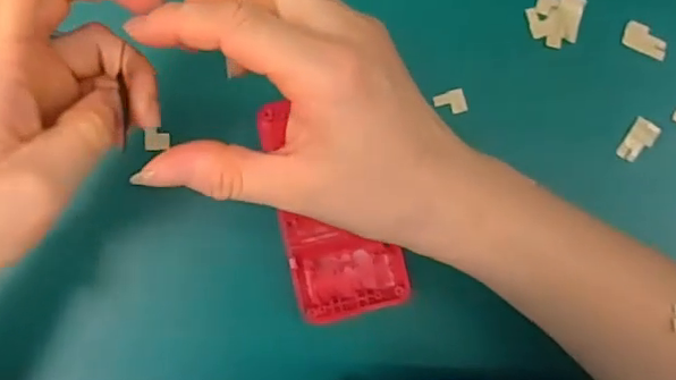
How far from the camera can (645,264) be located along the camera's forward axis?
0.885 ft

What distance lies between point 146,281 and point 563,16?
29.6 centimetres

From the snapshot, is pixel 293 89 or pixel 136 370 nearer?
pixel 293 89

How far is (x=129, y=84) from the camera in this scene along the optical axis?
0.241 metres

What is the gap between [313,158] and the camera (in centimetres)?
21.8

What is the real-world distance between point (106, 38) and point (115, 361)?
215 millimetres

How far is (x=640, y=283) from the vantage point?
268mm

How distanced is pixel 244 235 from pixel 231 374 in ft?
0.270

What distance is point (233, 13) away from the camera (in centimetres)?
20.3

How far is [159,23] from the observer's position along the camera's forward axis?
0.212 m

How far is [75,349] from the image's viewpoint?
0.373 metres

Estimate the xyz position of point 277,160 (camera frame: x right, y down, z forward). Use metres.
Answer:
(-0.021, -0.010, 0.221)

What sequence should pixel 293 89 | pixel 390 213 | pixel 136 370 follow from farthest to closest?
pixel 136 370 → pixel 390 213 → pixel 293 89

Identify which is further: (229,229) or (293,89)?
(229,229)

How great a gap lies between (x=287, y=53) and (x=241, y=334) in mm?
232

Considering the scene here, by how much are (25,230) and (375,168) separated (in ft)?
0.386

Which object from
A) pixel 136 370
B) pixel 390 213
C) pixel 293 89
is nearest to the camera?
pixel 293 89

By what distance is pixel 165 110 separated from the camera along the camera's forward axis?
1.222ft

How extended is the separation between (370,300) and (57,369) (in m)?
0.182

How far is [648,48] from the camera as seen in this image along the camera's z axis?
400mm

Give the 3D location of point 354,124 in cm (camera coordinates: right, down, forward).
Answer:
(0.5, -2.1, 20.8)

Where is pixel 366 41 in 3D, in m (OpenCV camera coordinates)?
(0.009, -0.050, 0.217)
